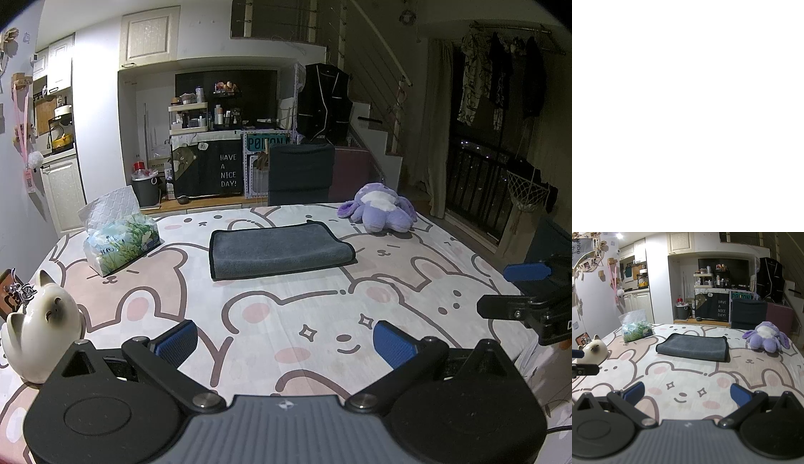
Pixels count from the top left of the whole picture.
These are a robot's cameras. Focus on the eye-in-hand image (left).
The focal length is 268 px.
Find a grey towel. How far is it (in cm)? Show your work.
Location: (279, 250)
Endpoints: (209, 257), (345, 242)
Span in pixels = sqrt((345 - 209)**2 + (257 - 242)**2) = 137 px
True span ~ 29.9 cm
Distance from the camera = focal length * true span / span in pixels = 268 * 29.9 / 137 = 58.5 cm
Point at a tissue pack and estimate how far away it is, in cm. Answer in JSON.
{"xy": [122, 239], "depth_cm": 49.1}
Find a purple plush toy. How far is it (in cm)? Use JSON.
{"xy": [381, 209], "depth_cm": 67.9}
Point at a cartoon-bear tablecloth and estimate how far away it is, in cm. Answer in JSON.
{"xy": [286, 307], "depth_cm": 44.2}
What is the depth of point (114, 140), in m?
1.65
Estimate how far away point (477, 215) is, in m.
2.37
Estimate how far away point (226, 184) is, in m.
2.22
